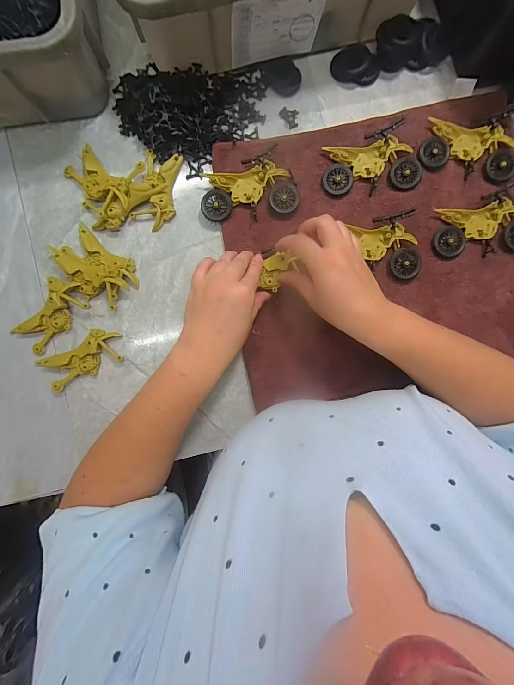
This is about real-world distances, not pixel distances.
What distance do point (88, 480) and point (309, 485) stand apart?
8.27 inches

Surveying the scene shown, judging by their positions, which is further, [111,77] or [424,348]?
[111,77]

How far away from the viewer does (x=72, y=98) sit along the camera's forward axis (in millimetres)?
333

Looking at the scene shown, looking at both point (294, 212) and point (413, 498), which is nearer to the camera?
point (413, 498)

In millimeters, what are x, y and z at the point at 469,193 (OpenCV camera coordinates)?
(270, -189, 355)

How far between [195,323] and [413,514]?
227mm

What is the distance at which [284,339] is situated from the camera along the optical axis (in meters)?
0.346

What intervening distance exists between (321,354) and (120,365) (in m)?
0.249

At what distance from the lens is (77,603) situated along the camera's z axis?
7.93 inches

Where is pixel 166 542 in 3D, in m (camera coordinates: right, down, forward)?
(-0.081, 0.179, 0.251)

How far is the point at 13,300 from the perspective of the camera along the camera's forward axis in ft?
1.150

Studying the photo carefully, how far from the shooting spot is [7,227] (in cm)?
35.5

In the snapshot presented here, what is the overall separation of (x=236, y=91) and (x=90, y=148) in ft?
0.659

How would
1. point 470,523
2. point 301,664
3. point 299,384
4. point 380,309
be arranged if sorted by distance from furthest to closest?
point 299,384 > point 380,309 > point 470,523 > point 301,664

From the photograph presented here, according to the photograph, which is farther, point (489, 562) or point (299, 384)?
point (299, 384)

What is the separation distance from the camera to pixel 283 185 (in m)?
0.345

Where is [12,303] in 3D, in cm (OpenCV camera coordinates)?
(-30.6, -4.8, 35.0)

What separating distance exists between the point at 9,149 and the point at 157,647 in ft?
1.782

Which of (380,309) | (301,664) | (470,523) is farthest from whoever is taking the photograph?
(380,309)

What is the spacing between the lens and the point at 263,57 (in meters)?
0.355

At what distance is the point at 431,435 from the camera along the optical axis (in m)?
0.228

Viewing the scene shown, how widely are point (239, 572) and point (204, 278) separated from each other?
0.805 ft

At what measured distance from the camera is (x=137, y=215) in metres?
0.355
